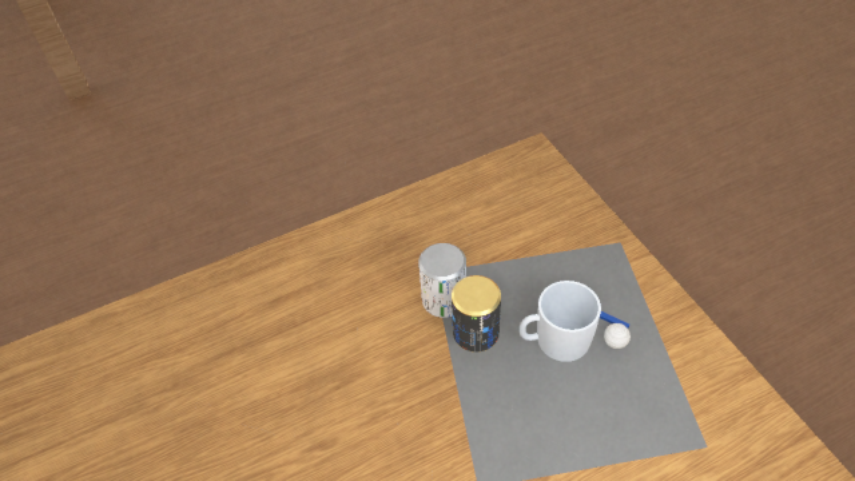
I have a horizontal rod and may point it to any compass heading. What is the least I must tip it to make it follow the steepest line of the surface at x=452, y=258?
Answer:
0 degrees.
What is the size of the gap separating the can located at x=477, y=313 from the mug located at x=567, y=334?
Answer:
3.2cm.
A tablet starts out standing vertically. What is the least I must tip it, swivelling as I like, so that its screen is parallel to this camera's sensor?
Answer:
51 degrees.
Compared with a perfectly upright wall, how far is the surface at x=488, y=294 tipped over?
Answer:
90 degrees.
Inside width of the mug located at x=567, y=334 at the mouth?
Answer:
8.5cm.
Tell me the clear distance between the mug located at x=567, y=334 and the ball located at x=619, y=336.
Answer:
1.7cm.
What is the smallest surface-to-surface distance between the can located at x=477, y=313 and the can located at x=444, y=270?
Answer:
0.9cm.
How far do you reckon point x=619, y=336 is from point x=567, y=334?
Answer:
10.2cm.
